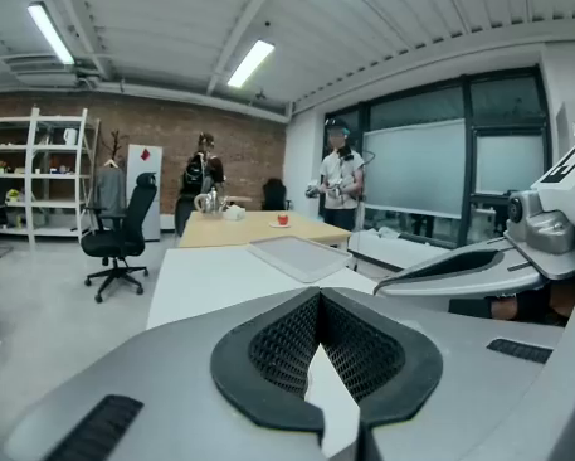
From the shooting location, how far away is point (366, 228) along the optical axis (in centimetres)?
294.4

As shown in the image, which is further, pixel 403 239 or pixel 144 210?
pixel 403 239

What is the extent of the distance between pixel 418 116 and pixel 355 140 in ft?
3.73

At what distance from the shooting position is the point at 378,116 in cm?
249.3

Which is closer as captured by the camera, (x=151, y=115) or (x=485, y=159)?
(x=485, y=159)

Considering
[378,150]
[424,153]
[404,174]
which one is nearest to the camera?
[424,153]

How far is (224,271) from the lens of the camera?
630mm

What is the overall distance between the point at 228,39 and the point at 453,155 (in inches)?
126.73

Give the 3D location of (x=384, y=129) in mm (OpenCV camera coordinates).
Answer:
(1463, -1522, 2390)

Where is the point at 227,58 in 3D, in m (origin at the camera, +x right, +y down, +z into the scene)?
(-0.892, -2.189, 1.871)

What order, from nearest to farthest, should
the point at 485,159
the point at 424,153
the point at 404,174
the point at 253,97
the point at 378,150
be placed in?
the point at 485,159 → the point at 424,153 → the point at 404,174 → the point at 378,150 → the point at 253,97

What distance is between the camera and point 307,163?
361.7 centimetres

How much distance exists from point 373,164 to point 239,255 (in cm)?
268.5

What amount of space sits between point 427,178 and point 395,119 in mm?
1069

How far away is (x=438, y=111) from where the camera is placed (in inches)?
66.53

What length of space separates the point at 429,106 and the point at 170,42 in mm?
3658

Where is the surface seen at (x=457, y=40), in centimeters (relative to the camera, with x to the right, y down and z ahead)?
(177.7, -196.8, 89.9)

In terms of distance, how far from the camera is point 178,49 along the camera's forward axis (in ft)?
5.92

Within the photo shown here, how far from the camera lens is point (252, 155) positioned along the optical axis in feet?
12.92

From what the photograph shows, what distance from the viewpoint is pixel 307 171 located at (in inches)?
143.80

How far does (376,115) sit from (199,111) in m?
3.32

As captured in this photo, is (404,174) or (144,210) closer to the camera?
(144,210)

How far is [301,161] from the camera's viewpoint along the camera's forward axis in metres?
3.77
